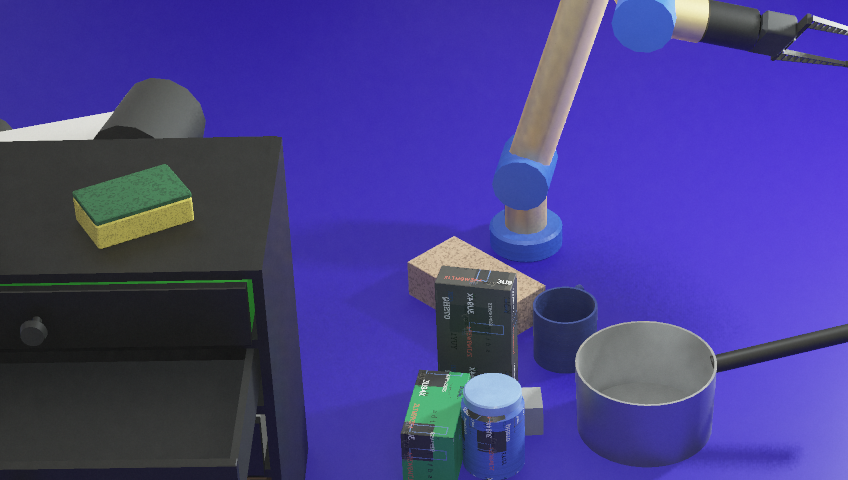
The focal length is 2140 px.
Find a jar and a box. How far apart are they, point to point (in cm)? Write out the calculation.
Jar: pixel (493, 426), depth ≈ 249.8 cm
Box: pixel (476, 321), depth ≈ 260.4 cm
Offset in the image plane ≈ 12.0 cm
Depth offset = 260.4 - 249.8 = 10.6 cm
Straight-line distance = sqrt(offset in the image plane^2 + depth offset^2) = sqrt(12.0^2 + 10.6^2) = 16.0 cm
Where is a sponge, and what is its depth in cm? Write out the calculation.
Location: (133, 206)
Opposite edges: (79, 222), (188, 189)
Apparent size = sqrt((188 - 79)^2 + (222 - 189)^2) = 114 px
Real size ≈ 11.7 cm
Depth = focal length * real size / apparent size = 2140 * 11.7 / 114 = 219.6 cm
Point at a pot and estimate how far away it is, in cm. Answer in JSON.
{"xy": [658, 378], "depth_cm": 268.6}
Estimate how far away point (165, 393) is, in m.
2.269
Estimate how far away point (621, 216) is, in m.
3.022
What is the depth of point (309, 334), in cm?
281.2
